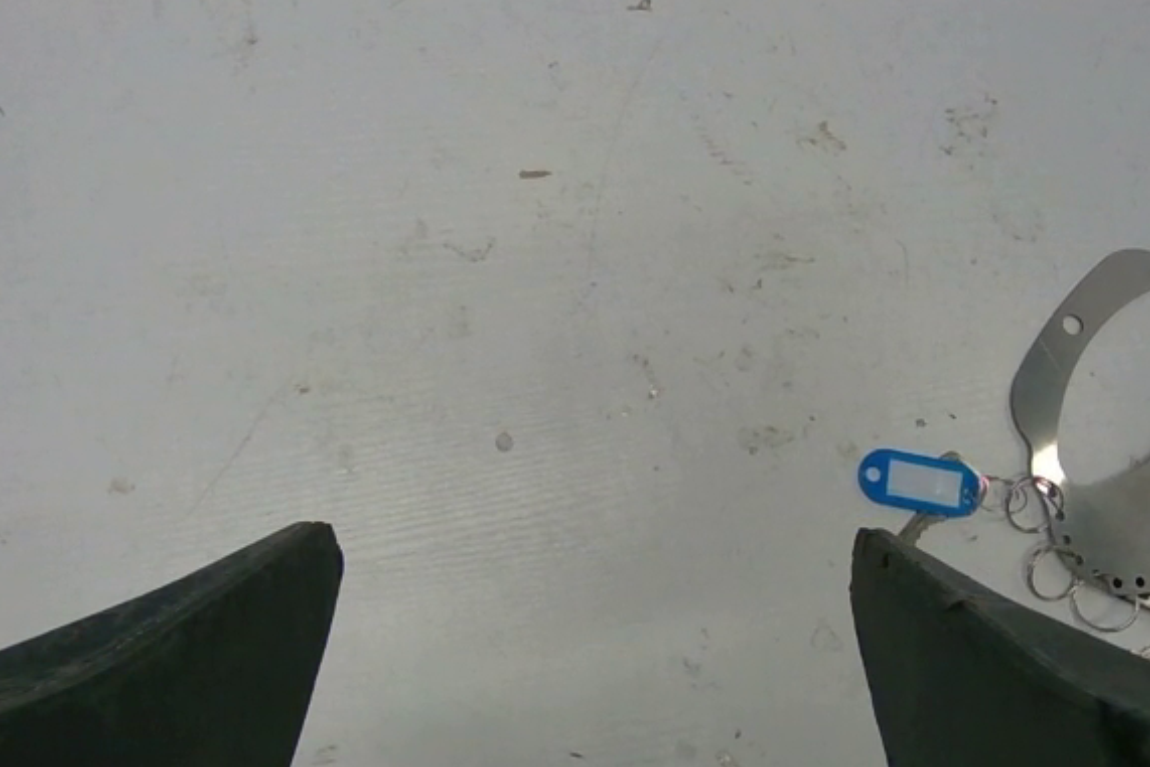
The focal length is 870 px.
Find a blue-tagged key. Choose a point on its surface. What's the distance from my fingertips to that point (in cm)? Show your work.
Where the fingertips would meet: at (591, 542), depth ≈ 14.9 cm
Blue-tagged key: at (923, 482), depth ≈ 34.5 cm
Ahead = object depth − fingertip depth = 34.5 − 14.9 = 19.6 cm
Right of the fingertips ≈ 12.5 cm
Down from the fingertips ≈ -0.2 cm
Straight-line distance = √(ahead² + right² + down²) = √(19.6² + 12.5² + (-0.2)²) = 23.2 cm
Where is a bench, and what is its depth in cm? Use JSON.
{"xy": [379, 252], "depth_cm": 33.6}
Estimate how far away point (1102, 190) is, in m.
0.38
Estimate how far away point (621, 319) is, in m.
0.34
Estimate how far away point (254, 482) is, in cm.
31.5
